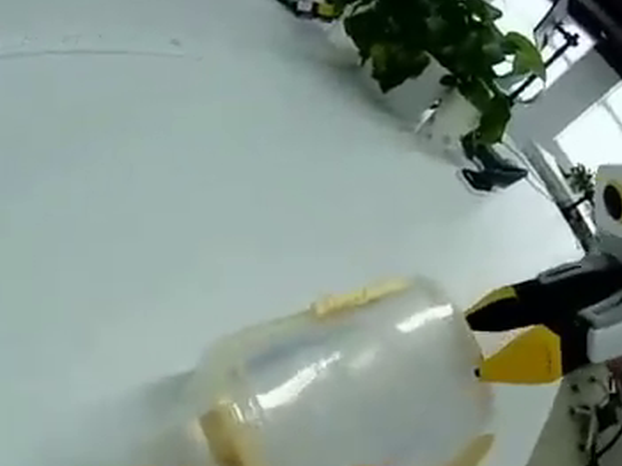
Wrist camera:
> Please tell me the depth of point [351, 75] as seen from the camera. Answer in centimetres. Answer in a sentence.
Seen from the camera, point [351, 75] lies at a depth of 62.3 centimetres.
> Point [227, 289] is how far from the potted green plant at [431, 18]? Answer in centimetres. Answer in a sentence.
The distance separating the potted green plant at [431, 18] and point [227, 289] is roughly 46.9 centimetres.
> For point [458, 116] and the potted green plant at [431, 18], how much farther from the camera is the first? Answer in centimetres. Answer in a sentence.
The depth offset of point [458, 116] relative to the potted green plant at [431, 18] is 11.5 centimetres.
> From where the camera stands, is point [486, 66] or point [59, 243] closer? Answer in a sentence.
Between point [486, 66] and point [59, 243], the lens is nearest to point [59, 243].
> I want to know how far point [477, 93] is from the camera. Answer in centimetres. Answer in a sentence.
The depth at point [477, 93] is 53.3 centimetres.
> Depth check: is point [227, 289] in front of point [603, 396] from the camera's point of view?
Yes.
